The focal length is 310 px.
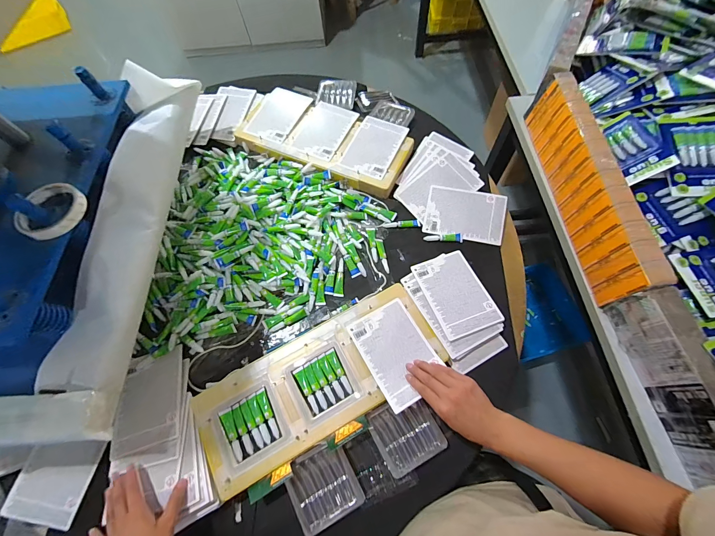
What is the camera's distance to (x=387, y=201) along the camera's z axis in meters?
0.72

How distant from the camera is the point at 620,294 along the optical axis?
543 millimetres

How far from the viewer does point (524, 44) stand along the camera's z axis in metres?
0.97

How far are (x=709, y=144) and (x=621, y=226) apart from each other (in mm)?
256

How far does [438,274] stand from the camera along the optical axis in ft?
2.07

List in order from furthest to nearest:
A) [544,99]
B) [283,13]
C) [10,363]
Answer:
[283,13] > [544,99] > [10,363]

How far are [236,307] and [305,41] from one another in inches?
93.14

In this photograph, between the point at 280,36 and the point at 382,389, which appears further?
the point at 280,36

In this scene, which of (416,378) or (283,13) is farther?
(283,13)

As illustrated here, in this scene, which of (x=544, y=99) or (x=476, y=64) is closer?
(x=544, y=99)

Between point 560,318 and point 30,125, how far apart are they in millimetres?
1662

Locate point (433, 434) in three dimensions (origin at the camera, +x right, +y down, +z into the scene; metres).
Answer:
(0.126, 0.277, 0.512)

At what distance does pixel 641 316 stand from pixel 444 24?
94.37 inches

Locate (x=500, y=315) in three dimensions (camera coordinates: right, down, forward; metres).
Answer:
(0.269, 0.089, 0.578)

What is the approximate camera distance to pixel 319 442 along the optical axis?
49.5 centimetres

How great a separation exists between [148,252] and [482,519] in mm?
615

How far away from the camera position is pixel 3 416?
395 millimetres

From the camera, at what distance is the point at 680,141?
23.02 inches

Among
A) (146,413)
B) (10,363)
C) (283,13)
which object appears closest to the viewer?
(10,363)

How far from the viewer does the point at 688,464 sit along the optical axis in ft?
1.55

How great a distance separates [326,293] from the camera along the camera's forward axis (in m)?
0.62

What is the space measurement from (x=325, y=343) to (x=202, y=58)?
2.65 metres

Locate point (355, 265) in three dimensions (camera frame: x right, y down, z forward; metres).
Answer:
(-0.004, -0.006, 0.651)
